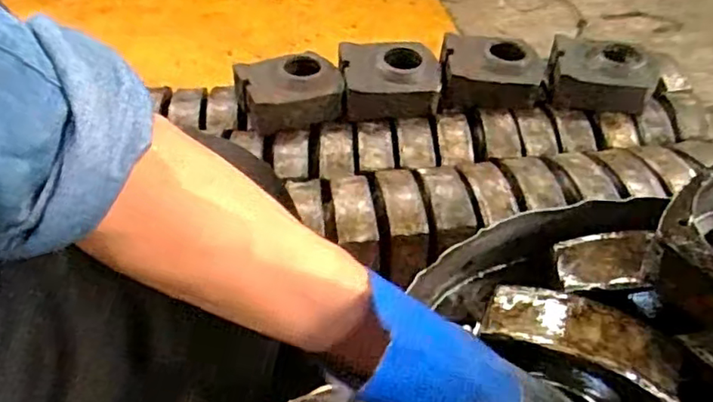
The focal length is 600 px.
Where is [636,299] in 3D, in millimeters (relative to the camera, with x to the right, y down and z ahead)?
(249, 88, 534)

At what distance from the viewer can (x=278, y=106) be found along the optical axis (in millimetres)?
1128

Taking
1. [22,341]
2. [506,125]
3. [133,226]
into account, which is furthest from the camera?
[506,125]

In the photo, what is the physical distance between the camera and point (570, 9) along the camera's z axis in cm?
202.2

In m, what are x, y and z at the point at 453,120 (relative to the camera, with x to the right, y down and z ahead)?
(0.185, -0.154, 1.147)

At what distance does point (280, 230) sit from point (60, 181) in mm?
123

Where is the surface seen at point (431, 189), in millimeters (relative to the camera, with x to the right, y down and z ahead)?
(126, -20, 1008)

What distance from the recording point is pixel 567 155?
1068mm

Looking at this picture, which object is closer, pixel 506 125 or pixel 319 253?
pixel 319 253

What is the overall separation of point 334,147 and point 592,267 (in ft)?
2.051

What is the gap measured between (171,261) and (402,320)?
14.3 centimetres

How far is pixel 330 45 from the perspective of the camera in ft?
6.054

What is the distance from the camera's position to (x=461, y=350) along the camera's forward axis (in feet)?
1.246

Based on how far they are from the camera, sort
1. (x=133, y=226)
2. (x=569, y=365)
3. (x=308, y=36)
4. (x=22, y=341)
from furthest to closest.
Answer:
(x=308, y=36)
(x=569, y=365)
(x=22, y=341)
(x=133, y=226)

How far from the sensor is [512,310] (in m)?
0.524

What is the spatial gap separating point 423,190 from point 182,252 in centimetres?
69.1

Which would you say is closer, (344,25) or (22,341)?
(22,341)

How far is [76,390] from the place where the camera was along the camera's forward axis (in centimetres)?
40.8

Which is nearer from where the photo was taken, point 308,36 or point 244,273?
point 244,273

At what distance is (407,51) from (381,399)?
0.942 meters

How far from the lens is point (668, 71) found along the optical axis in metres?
1.314

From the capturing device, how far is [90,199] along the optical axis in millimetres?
320

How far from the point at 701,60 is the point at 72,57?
1.796 meters
